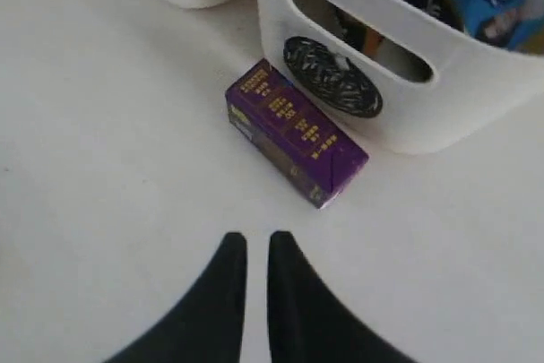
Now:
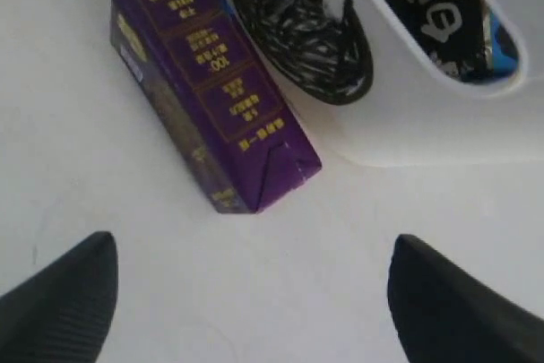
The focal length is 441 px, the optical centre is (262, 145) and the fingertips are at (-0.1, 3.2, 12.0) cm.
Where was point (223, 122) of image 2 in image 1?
[300, 145]
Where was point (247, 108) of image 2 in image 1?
[312, 134]
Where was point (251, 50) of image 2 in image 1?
[308, 101]
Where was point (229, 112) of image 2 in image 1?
[302, 139]
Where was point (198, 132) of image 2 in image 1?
[287, 156]
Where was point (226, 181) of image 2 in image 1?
[310, 180]
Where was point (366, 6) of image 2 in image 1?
[356, 59]
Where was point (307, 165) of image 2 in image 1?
[359, 159]
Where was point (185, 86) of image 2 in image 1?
[274, 131]
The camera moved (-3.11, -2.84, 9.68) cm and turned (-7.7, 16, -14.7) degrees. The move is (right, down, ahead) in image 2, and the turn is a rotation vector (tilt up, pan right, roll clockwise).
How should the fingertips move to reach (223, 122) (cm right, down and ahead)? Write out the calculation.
Same point in image 1: (300, 145)
Lens distortion: small
Without the rotation = (300, 145) rotated by (7.7, -16, 14.7) degrees = (183, 79)
Disparity in y = 79 - 122 = -43 px
Pixels from centre = 79 - 145 = -66 px
Depth = (focal length * move down - pixels from centre * move ahead) / disparity = (441 * (-2.84) - (-66) * 9.68) / (-43) = (-1252.44 - (-638.88)) / (-43) = -613.56 / (-43) = 14.3 cm
Right of the camera = (x - centre x) * depth / focal length = (223 - 262) * 14.3 / 441 = -1.3 cm
Down from the camera = (y - centre y) * depth / focal length = (122 - 145) * 14.3 / 441 = -0.7 cm
Offset = (right, down, depth) - fingertips = (-1.3, -0.7, 14.3) - (-0.1, 3.2, 12.0) = (-1.2, -3.9, 2.3) cm
If I closed now, would that point be between the fingertips? no
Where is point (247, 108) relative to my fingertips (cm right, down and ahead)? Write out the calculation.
Same point in image 1: (312, 134)
Lens distortion: small
Without the rotation = (312, 134) rotated by (7.7, -16, 14.7) degrees = (198, 71)
Disparity in x = 198 - 247 = -49 px
Pixels from centre = 198 - 262 = -64 px
Depth = (focal length * move right - pixels from centre * move ahead) / disparity = (441 * (-3.11) - (-64) * 9.68) / (-49) = (-1371.51 - (-619.52)) / (-49) = -751.99 / (-49) = 15.3 cm
Right of the camera = (x - centre x) * depth / focal length = (247 - 262) * 15.3 / 441 = -0.5 cm
Down from the camera = (y - centre y) * depth / focal length = (108 - 145) * 15.3 / 441 = -1.3 cm
Offset = (right, down, depth) - fingertips = (-0.5, -1.3, 15.3) - (-0.1, 3.2, 12.0) = (-0.4, -4.5, 3.3) cm
If I closed now, would that point be between the fingertips? no
